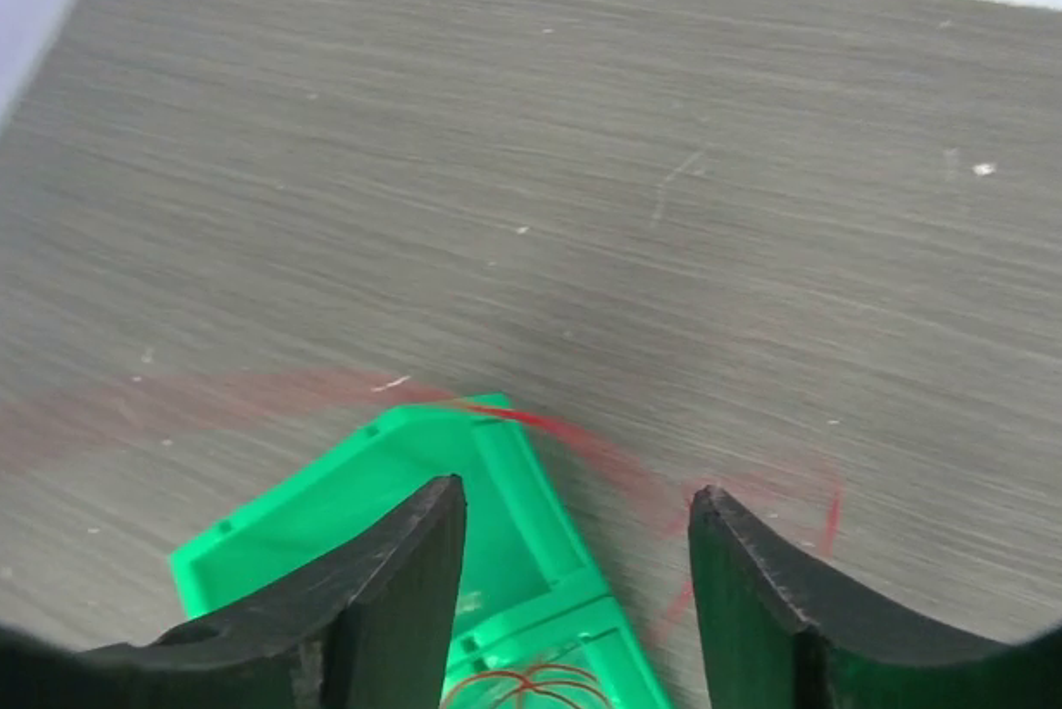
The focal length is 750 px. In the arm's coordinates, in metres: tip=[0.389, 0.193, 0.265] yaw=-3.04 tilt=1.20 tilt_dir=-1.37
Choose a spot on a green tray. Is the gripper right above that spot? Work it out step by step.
Green tray: pixel (540, 616)
Going straight down, the gripper lands at: (697, 595)
Error right in the image ≈ -0.064 m
Error up in the image ≈ -0.013 m
Image right, in the arm's axes = (cos(yaw), sin(yaw)) = (cos(-3.04), sin(-3.04)) = (-0.995, -0.101)
Image up, in the arm's axes = (-sin(yaw), cos(yaw)) = (0.101, -0.995)
Move = error right × image right + error up × image up = -0.064 × (-0.995, -0.101) + (-0.013) × (0.101, -0.995) = (0.062, 0.019) m
Target = tip + move = (0.389, 0.193) + (0.062, 0.019) = (0.451, 0.212) m
Length of the move = √(0.062² + 0.019²) = 0.065 m
Lined up (within 0.02 m)? 0.065 ≥ 0.02, so no
